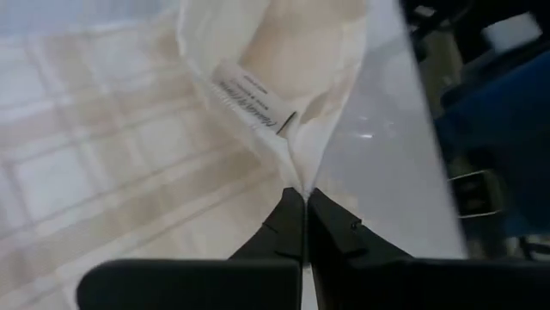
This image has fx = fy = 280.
[request] What's the depth of the spot at (136,238) in this frame? Round it.
[reply] Seen from the camera, the spot at (136,238) lies at a depth of 18 cm.
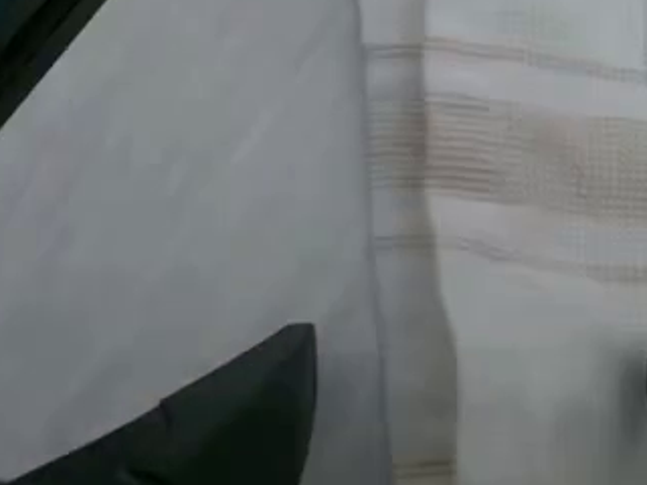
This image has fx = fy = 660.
[request] What's the depth of the spot at (478,213) in this frame? Round it.
[reply] Seen from the camera, the spot at (478,213) lies at a depth of 11 cm.
